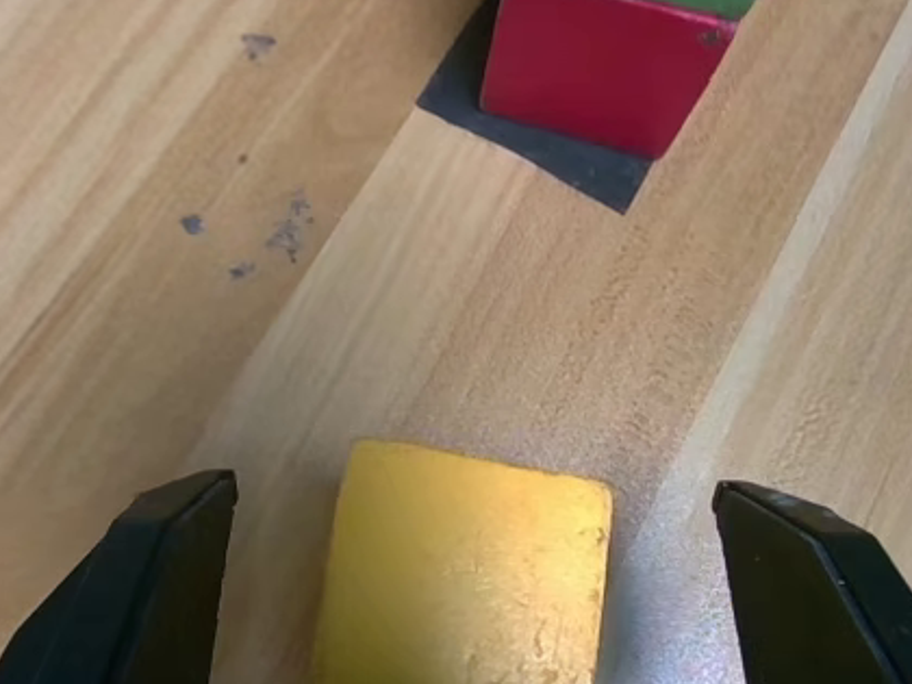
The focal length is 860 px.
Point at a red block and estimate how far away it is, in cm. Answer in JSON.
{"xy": [598, 66], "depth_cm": 15.5}
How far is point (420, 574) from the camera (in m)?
0.118
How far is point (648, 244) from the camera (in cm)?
17.3
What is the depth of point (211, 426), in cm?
16.0
